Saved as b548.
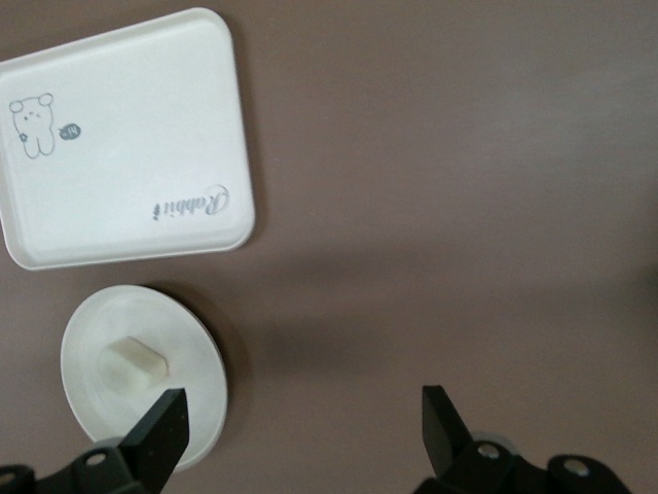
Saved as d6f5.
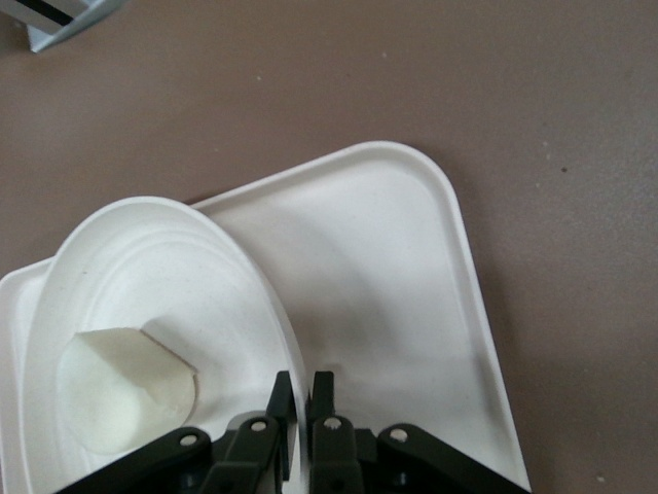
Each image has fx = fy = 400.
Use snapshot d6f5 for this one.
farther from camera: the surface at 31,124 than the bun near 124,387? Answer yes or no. Yes
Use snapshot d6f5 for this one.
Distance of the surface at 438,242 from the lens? It's roughly 6.1 inches from the lens.
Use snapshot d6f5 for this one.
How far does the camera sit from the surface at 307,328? 6.9 inches from the camera.
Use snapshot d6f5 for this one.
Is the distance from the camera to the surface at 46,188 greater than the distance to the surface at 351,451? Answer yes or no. Yes
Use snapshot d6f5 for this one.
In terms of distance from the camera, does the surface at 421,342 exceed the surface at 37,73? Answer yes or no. No
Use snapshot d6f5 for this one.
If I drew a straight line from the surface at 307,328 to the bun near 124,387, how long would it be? It's about 3.0 inches.
